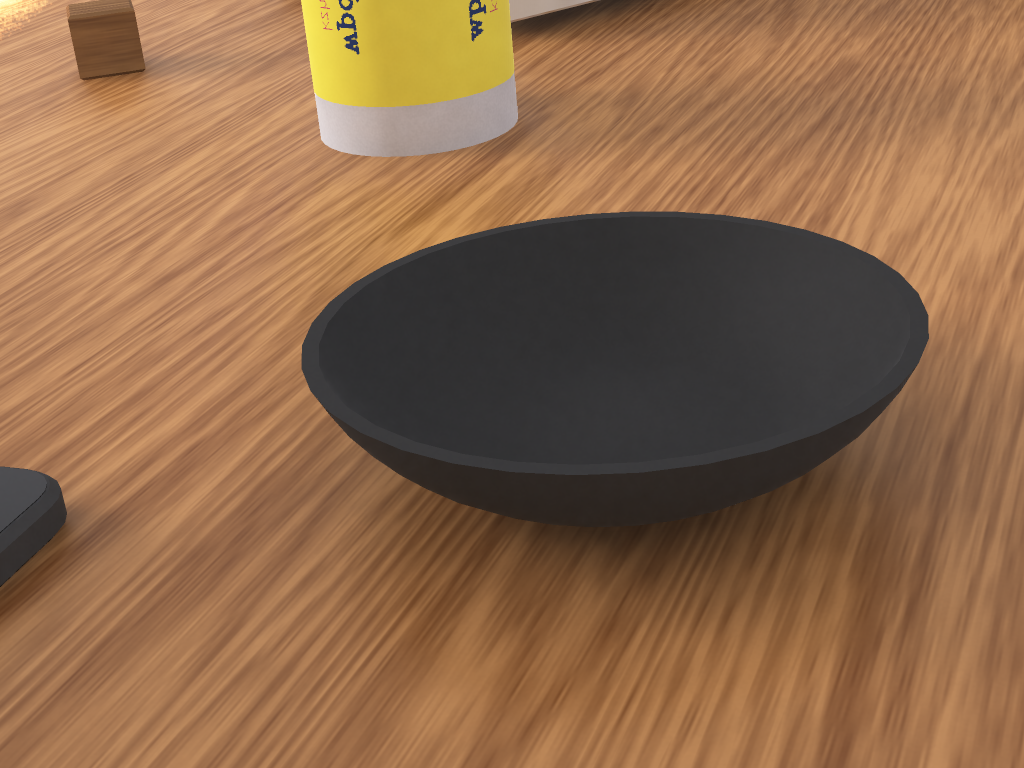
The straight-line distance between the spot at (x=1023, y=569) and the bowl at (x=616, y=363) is four inches.
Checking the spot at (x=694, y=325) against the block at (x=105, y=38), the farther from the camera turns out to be the block at (x=105, y=38).
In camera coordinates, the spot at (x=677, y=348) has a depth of twelve inches.
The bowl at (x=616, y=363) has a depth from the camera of eleven inches.
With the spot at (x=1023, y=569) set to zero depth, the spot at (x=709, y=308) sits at three inches.
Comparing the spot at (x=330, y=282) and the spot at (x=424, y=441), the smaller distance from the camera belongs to the spot at (x=424, y=441).
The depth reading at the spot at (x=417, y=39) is seventeen inches.
